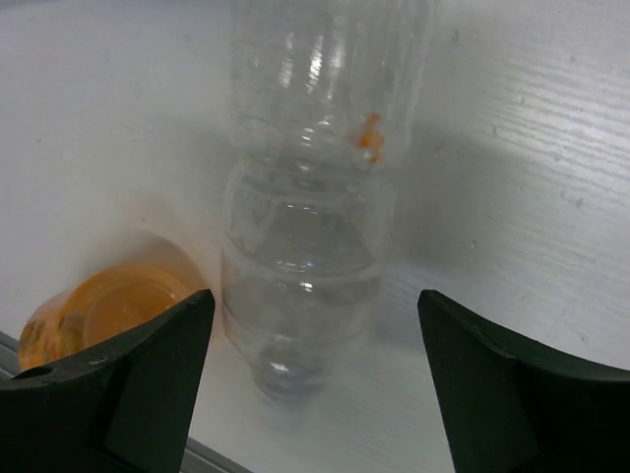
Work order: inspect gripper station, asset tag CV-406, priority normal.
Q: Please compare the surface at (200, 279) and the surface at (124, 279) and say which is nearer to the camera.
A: surface at (124, 279)
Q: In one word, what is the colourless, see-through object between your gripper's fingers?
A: Bottle
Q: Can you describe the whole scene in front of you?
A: A clear plastic bottle with a small orange mark lies on a pale, whitish surface, between the two black fingers of my gripper. To the left is a rounded, see-through orange object, partly hidden by the left finger. A dark grey strip shows at the lower left, along the edge of the surface.
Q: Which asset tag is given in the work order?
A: CV-406
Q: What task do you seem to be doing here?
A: Picking up a clear plastic bottle
